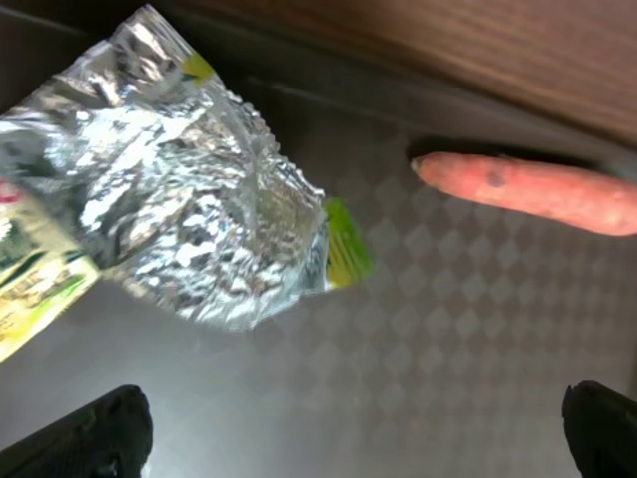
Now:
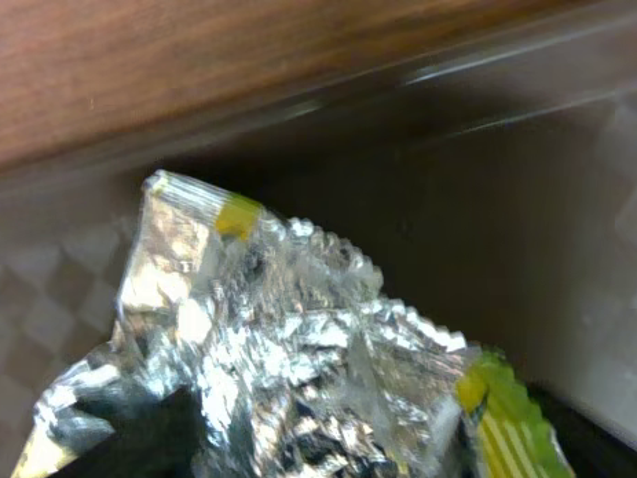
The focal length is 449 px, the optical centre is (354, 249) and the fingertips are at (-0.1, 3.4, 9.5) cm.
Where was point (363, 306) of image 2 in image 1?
[270, 156]
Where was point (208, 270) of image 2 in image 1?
[163, 89]
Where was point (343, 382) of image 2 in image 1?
[237, 198]
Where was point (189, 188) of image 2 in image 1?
[170, 32]
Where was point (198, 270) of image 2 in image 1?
[155, 86]
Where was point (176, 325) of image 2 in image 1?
[122, 115]
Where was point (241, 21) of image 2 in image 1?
out of view
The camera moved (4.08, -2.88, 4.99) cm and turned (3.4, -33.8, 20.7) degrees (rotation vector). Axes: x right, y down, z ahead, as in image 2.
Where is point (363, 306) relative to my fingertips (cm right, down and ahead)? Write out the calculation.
Same point in image 1: (270, 156)
Lens distortion: small
With the camera's turn undone = (270, 156) rotated by (-3.4, 33.8, -20.7) degrees = (514, 167)
Shift in x = 514 - 363 = 151 px
Pixels from centre = 514 - 354 = 160 px
Depth = (focal length * move right - pixels from centre * move ahead) / shift = (449 * 4.08 - 160 * 4.99) / 151 = (1831.92 - 798.4) / 151 = 1033.52 / 151 = 6.8 cm
Right of the camera = (x - centre x) * depth / focal length = (363 - 354) * 6.8 / 449 = 0.1 cm
Down from the camera = (y - centre y) * depth / focal length = (306 - 249) * 6.8 / 449 = 0.9 cm
Offset = (right, down, depth) - fingertips = (0.1, 0.9, 6.8) - (-0.1, 3.4, 9.5) = (0.2, -2.5, -2.7) cm
Between the fingers? no
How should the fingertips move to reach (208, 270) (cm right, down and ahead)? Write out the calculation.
Same point in image 1: (163, 89)
Lens distortion: small
With the camera's turn undone = (163, 89) rotated by (-3.4, 33.8, -20.7) degrees = (400, 155)
Shift in x = 400 - 208 = 192 px
Pixels from centre = 400 - 354 = 46 px
Depth = (focal length * move right - pixels from centre * move ahead) / shift = (449 * 4.08 - 46 * 4.99) / 192 = (1831.92 - 229.54) / 192 = 1602.38 / 192 = 8.3 cm
Right of the camera = (x - centre x) * depth / focal length = (208 - 354) * 8.3 / 449 = -2.7 cm
Down from the camera = (y - centre y) * depth / focal length = (270 - 249) * 8.3 / 449 = 0.4 cm
Offset = (right, down, depth) - fingertips = (-2.7, 0.4, 8.3) - (-0.1, 3.4, 9.5) = (-2.6, -3.0, -1.2) cm
Between the fingers? no
